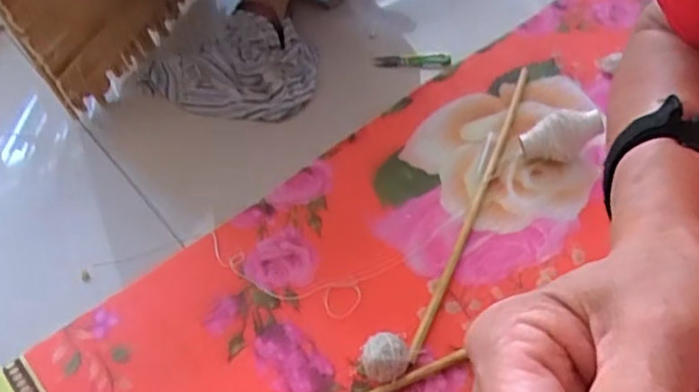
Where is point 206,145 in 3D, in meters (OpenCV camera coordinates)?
(-0.213, -0.076, 1.018)

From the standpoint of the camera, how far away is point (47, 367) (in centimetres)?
71.9

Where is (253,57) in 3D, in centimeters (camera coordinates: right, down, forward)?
(-14.6, -21.0, 103.6)

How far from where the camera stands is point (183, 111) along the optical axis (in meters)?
1.011

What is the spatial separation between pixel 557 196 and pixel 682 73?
0.525 metres

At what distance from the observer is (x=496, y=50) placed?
3.630 ft

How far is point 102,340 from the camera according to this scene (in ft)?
2.431

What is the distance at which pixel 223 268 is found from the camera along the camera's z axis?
0.798m

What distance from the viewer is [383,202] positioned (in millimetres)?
855

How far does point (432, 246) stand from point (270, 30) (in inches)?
18.53

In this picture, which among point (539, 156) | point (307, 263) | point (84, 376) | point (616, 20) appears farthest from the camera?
point (616, 20)

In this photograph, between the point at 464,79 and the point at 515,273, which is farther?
the point at 464,79

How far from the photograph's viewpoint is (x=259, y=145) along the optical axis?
1.038 metres

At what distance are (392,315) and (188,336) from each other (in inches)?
8.81

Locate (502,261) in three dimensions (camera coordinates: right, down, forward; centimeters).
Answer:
(17.6, 7.6, 78.5)

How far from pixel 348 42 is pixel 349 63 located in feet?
0.269

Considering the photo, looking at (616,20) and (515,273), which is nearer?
(515,273)

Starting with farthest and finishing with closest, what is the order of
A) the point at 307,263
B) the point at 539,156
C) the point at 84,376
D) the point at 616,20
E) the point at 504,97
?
the point at 616,20, the point at 504,97, the point at 539,156, the point at 307,263, the point at 84,376

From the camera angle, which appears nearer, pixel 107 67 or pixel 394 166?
pixel 394 166

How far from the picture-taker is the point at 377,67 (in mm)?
1103

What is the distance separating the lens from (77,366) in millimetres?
718

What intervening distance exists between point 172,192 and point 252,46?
0.257 metres

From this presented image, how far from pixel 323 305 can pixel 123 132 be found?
433mm
